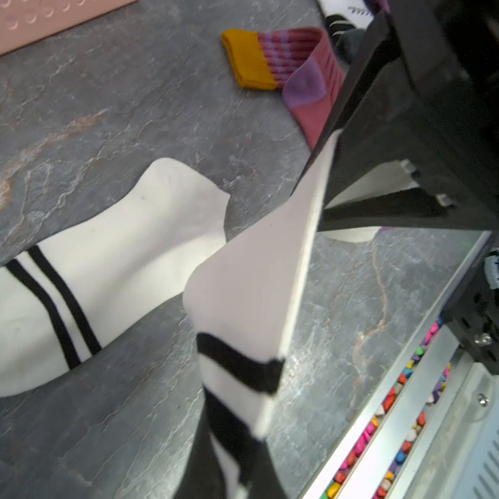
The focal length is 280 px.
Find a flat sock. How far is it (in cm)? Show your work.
Position in the image: (85, 281)
Edge pixels: (53, 235), (122, 332)
Size in the image = √((122 - 53)² + (332 - 235)²) = 119 px
Actual size ≈ 7.8 cm
Distance = focal length · actual size / size in the image = 280 · 7.8 / 119 = 18.4 cm
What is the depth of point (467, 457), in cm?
22.5
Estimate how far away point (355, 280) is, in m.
0.249
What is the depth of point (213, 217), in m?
0.230
